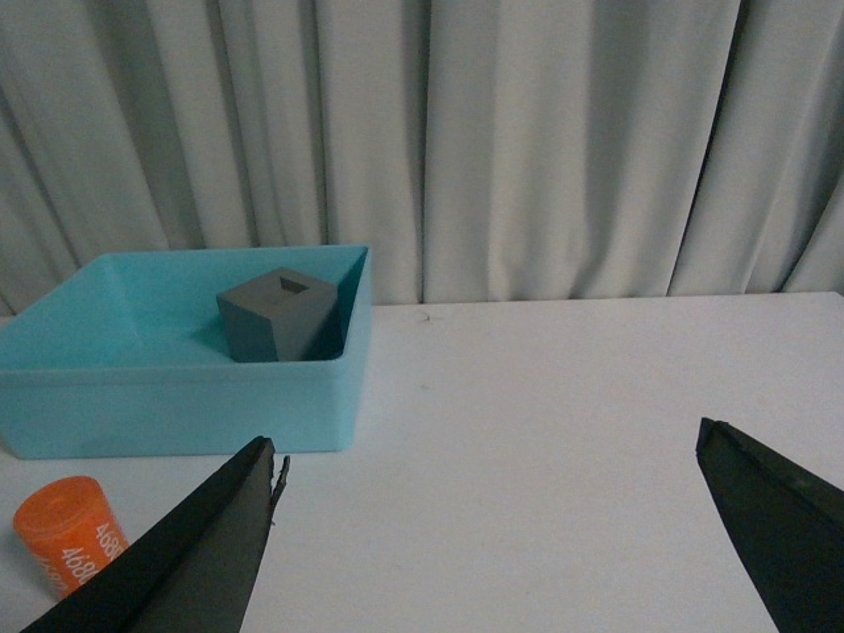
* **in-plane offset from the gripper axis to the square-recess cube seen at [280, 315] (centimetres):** left 14.6, down 17.7
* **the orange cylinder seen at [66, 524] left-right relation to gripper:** left
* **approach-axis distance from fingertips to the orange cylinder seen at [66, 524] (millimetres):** 130
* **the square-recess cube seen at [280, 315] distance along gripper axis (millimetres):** 364
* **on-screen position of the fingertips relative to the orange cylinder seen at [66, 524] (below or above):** above
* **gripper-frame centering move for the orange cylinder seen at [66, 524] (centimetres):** left 21.9, down 18.8
